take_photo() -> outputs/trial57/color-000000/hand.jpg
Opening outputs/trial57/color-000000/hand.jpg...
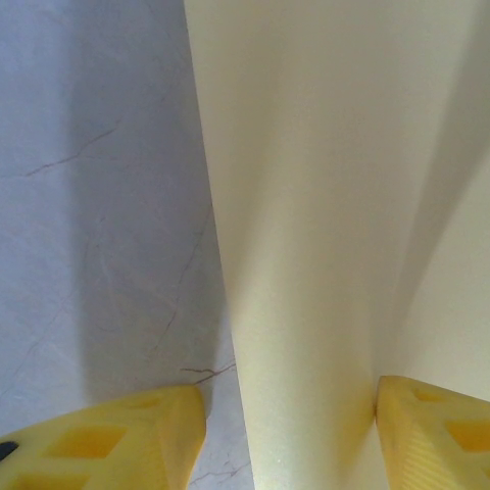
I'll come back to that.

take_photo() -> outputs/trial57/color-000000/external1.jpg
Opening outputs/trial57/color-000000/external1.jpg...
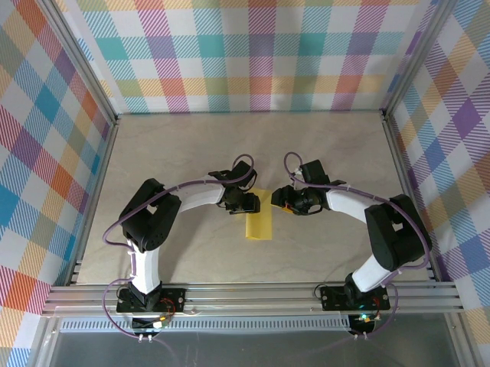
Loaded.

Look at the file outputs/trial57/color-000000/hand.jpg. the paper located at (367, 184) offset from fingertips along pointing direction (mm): 18
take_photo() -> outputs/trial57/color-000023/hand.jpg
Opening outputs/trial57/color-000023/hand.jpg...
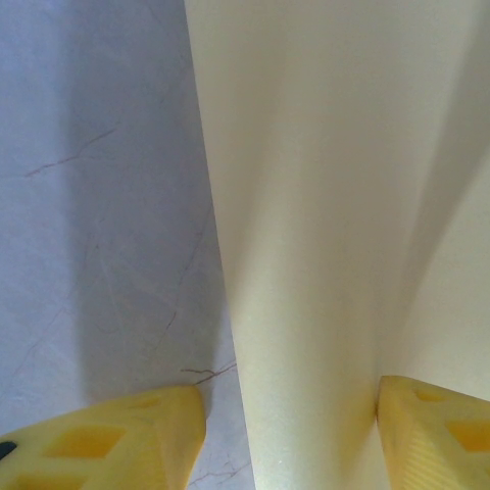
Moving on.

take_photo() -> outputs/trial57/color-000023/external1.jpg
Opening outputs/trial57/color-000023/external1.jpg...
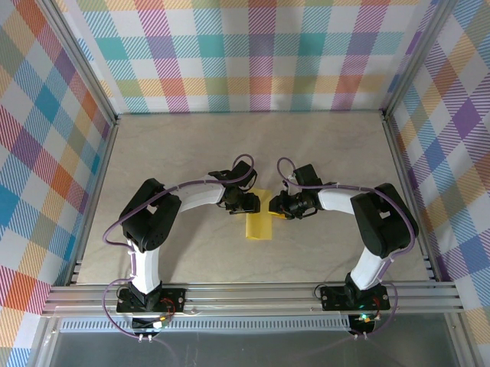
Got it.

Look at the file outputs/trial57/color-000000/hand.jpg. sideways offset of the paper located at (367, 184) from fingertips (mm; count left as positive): -19
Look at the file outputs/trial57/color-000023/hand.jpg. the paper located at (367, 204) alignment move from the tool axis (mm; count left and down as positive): -19, -41
